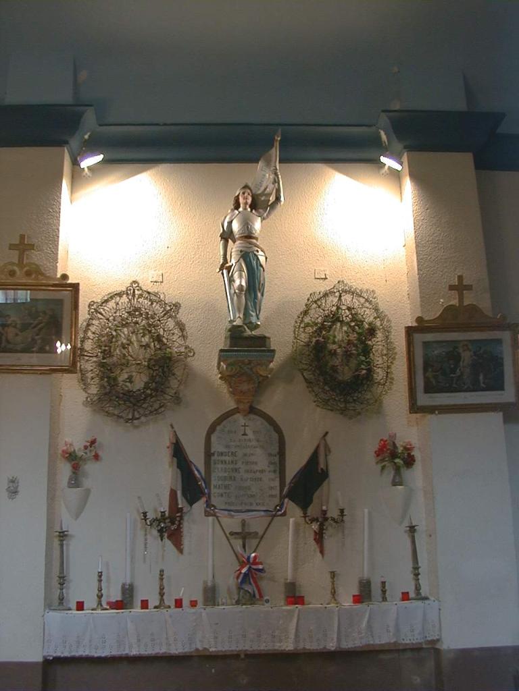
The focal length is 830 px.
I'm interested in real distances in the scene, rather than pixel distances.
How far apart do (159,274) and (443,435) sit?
7.95 feet

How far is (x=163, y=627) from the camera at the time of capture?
5.40 m

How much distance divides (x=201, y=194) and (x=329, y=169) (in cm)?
105

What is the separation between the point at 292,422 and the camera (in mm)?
6074

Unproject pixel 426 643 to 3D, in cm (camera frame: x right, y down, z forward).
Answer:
(113, 201, 556)

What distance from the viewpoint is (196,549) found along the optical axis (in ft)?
19.0

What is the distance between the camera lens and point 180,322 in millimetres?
6191

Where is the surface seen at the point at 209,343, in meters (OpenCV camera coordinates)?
(-0.37, -0.01, 6.20)

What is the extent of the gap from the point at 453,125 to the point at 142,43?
98.6 inches

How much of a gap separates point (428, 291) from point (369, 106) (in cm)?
167

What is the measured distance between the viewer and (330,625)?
17.8 ft

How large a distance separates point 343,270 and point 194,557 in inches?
95.4

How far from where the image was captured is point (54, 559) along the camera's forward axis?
567cm

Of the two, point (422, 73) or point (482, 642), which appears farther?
point (422, 73)

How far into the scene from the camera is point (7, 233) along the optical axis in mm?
5984

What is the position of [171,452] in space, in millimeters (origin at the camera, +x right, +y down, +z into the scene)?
(-629, 764, 5887)

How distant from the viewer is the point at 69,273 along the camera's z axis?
6289mm

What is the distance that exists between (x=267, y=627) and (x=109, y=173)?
3.63 m

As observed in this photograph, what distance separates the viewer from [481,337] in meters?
5.95

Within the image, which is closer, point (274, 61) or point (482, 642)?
point (482, 642)
